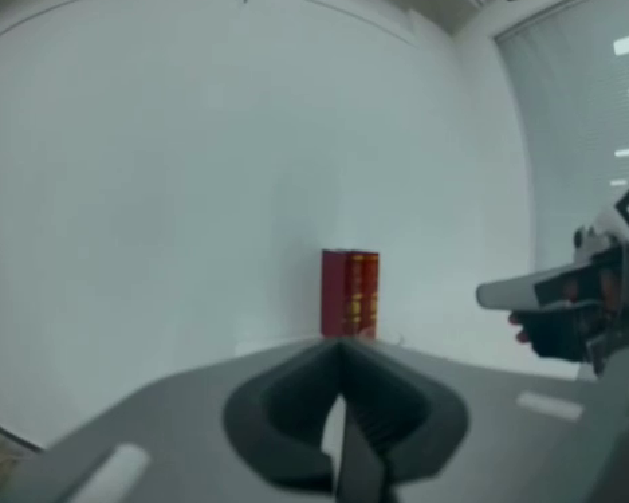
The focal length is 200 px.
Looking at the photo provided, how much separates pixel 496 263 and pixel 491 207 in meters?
0.301

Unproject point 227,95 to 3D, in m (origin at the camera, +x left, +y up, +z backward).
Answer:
(0.272, 0.457, -0.489)

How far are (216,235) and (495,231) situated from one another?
1226 mm

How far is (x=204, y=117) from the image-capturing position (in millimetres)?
479

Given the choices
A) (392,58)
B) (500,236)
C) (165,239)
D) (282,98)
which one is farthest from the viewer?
(500,236)

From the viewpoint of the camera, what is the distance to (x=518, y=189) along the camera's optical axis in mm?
669

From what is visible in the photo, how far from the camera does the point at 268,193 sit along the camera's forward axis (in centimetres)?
55.5

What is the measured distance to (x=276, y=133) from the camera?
54.5cm

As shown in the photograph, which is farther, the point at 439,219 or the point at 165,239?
the point at 439,219

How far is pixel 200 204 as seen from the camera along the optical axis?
50.2 cm

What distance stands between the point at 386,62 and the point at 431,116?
1.039ft

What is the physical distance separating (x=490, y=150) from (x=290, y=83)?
3.474ft

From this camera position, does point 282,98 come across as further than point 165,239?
Yes

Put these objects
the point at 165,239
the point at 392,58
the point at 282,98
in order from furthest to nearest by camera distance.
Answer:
the point at 392,58 > the point at 282,98 > the point at 165,239

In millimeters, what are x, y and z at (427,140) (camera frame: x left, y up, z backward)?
(-478, 479, -714)

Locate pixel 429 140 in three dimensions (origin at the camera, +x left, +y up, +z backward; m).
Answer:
(-0.495, 0.484, -0.719)

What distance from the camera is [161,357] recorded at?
48.9 cm

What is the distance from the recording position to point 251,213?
1.789 feet

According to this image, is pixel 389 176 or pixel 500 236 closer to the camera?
pixel 389 176

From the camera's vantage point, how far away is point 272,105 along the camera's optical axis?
20.96 inches

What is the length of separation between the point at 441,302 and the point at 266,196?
32.90 inches

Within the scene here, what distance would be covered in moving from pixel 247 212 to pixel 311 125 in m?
0.340

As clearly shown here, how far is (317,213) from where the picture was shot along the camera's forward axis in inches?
23.65
